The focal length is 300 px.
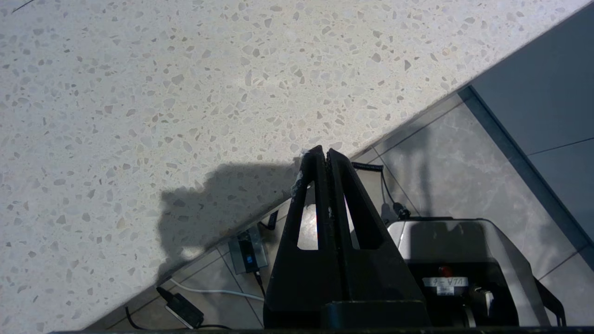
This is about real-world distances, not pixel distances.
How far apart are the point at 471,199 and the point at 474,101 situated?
342 mm

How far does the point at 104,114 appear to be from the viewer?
0.456 feet

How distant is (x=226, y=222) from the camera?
135 millimetres

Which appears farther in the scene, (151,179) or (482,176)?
(482,176)

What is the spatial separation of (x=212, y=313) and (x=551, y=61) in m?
1.146

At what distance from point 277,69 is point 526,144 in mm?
1012

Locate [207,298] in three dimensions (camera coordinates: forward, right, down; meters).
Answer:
(0.945, -0.300, 0.413)

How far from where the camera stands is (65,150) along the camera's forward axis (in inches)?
5.36

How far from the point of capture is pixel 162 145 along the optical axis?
0.138 m

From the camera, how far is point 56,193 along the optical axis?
13.4 centimetres

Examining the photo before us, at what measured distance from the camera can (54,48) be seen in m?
0.142

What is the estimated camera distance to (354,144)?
0.142m

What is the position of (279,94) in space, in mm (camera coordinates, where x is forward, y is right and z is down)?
(143, -10, -36)

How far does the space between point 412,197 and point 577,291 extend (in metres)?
0.565

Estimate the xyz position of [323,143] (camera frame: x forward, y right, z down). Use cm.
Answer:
(14.1, 1.1, -1.3)

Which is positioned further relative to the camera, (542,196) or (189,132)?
(542,196)

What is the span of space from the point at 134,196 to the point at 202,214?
0.106ft

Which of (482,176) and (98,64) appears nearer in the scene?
(98,64)

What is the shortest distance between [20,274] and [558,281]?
4.136ft

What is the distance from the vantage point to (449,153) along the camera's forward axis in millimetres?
1017

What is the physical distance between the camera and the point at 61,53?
0.466ft
